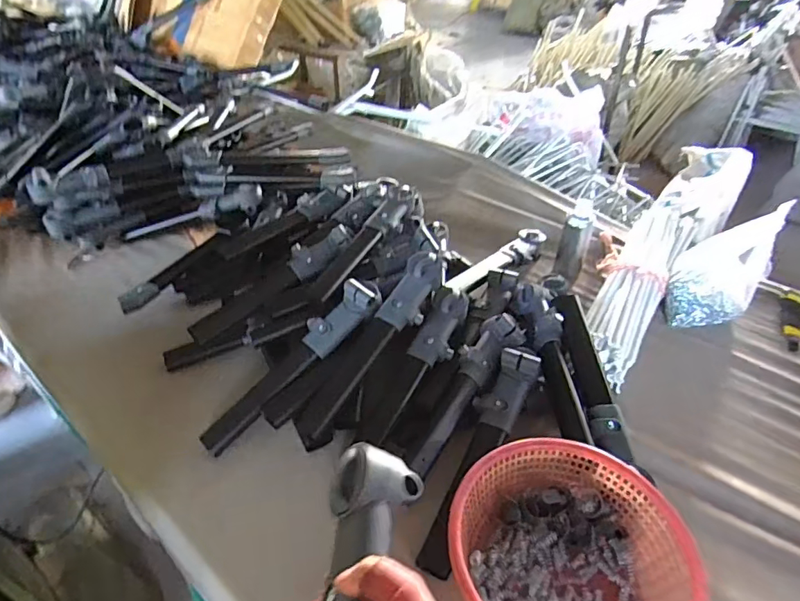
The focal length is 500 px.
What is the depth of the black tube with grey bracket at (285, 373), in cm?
87.0
